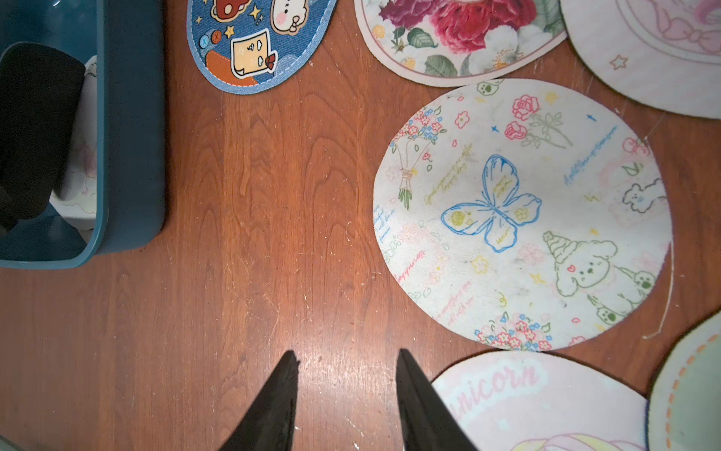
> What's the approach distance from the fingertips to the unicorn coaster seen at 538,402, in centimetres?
approx. 4 centimetres
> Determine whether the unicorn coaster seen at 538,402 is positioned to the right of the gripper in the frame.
yes
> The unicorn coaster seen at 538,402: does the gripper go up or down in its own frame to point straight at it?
down
